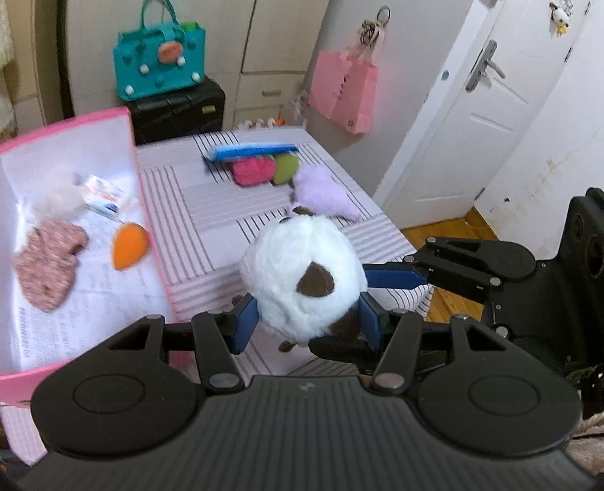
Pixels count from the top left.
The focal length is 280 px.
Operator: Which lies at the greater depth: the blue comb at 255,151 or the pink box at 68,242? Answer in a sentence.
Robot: As for the blue comb at 255,151 and the pink box at 68,242, the farther away is the blue comb.
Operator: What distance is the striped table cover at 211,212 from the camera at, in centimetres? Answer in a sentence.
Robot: The striped table cover at 211,212 has a depth from the camera of 35.3 centimetres.
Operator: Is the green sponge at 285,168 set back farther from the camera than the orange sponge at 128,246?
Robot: yep
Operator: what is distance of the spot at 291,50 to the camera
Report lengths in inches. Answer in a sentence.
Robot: The depth of the spot at 291,50 is 42.2 inches.
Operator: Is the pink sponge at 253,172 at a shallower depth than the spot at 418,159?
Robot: yep
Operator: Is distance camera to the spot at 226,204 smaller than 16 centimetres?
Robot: nope
